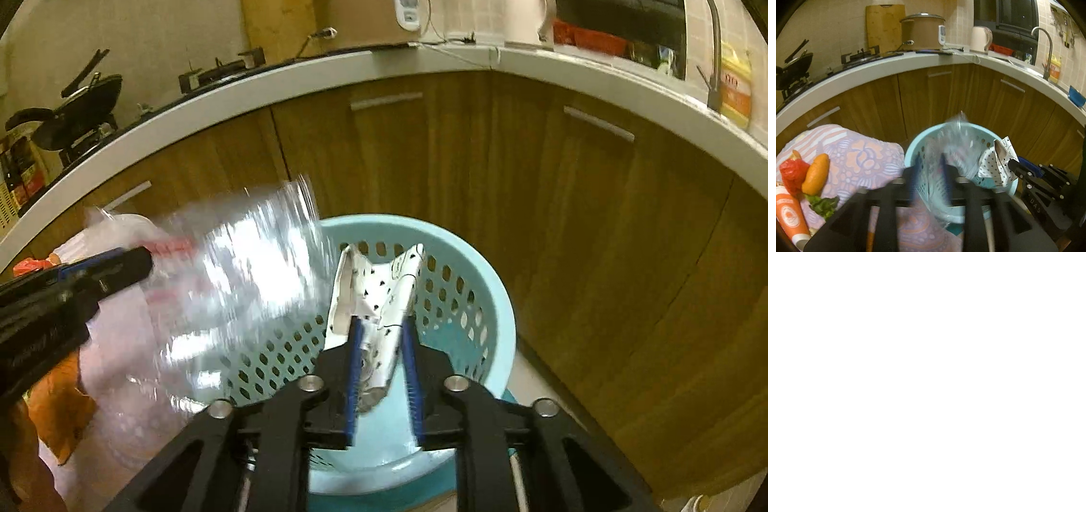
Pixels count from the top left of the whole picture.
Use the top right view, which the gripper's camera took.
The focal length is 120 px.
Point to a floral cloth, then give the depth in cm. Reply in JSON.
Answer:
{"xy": [863, 155], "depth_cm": 19.0}

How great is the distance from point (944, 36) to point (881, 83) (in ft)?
1.54

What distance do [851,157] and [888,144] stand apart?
8.4 centimetres

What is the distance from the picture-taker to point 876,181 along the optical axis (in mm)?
156

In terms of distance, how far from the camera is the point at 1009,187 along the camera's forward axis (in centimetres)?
18.9

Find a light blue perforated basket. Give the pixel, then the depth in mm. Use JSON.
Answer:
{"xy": [911, 151], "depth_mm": 266}

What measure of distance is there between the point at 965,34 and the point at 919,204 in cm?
131.4

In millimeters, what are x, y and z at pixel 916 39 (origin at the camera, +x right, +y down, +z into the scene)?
(-76, -472, 498)

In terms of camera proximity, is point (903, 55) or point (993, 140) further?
point (903, 55)

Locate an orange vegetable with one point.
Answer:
[816, 174]

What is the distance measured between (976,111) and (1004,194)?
730mm

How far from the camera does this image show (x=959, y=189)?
7.6 centimetres

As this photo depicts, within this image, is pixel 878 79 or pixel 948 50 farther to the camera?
pixel 948 50

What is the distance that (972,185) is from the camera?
7.6 centimetres

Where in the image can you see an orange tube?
[790,213]

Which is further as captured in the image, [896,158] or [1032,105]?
[1032,105]

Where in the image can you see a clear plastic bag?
(956, 143)

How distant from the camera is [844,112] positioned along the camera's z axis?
12.53 inches

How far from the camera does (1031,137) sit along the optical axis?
0.47 metres

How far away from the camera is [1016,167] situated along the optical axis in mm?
140

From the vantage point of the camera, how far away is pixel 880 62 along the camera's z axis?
309 millimetres

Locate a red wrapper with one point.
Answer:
[792, 172]

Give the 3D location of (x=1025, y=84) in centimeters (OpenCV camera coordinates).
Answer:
(43.9, -20.3, 39.9)
